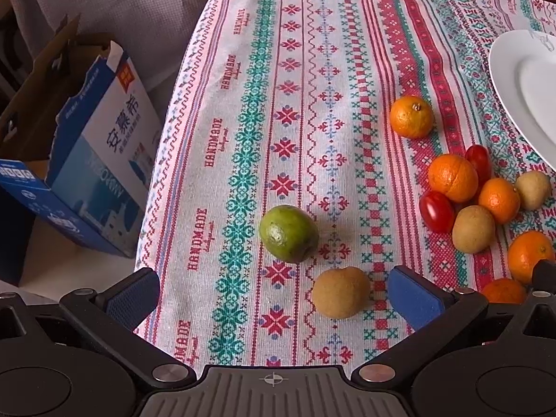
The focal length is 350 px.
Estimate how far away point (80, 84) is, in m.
0.471
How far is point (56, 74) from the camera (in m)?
0.429
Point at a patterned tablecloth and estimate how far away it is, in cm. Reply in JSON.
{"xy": [298, 86], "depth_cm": 26.7}
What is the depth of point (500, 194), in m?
0.183
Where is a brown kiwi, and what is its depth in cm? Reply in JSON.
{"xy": [340, 292], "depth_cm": 16.3}
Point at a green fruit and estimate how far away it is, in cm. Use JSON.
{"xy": [287, 233], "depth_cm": 17.9}
